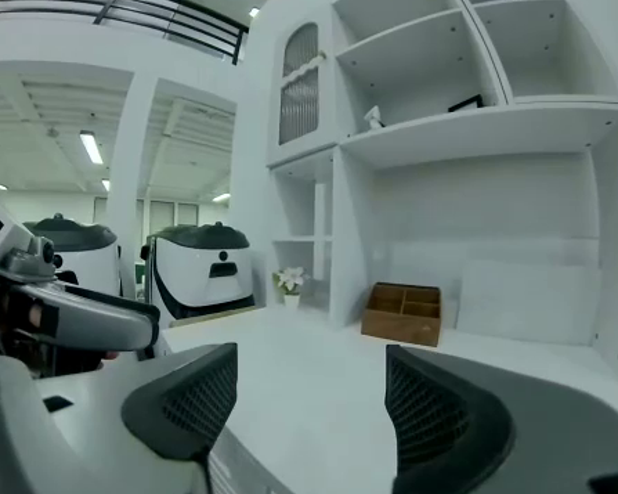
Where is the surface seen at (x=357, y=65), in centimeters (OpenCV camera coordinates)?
(15.8, -58.4, 53.9)

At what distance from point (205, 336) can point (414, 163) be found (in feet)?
2.579

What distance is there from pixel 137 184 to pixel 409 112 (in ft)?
5.673

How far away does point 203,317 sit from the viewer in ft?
2.546

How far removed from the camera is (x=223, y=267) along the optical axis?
1.049m

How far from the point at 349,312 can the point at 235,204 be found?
140.8 cm

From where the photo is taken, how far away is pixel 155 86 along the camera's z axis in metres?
1.197

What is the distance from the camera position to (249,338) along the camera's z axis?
47.6cm

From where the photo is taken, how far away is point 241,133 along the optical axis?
1628 mm

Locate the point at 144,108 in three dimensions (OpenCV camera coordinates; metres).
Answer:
(-1.276, -1.071, 1.184)

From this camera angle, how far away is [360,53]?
486 millimetres

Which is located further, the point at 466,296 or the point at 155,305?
the point at 155,305

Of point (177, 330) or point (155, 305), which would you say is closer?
point (177, 330)

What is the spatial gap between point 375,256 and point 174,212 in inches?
238.85

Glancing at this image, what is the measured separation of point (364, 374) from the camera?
34.7cm

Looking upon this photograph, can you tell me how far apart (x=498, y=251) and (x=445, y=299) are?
0.216 m

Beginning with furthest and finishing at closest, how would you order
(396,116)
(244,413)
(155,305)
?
(155,305)
(396,116)
(244,413)

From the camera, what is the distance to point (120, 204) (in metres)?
1.179

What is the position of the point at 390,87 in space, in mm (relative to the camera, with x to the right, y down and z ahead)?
(302, -584, 629)

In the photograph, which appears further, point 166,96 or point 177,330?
point 166,96

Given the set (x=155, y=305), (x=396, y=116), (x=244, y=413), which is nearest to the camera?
(x=244, y=413)

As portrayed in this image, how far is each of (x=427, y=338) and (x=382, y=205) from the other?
47.5 cm

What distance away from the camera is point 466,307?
19.28 inches
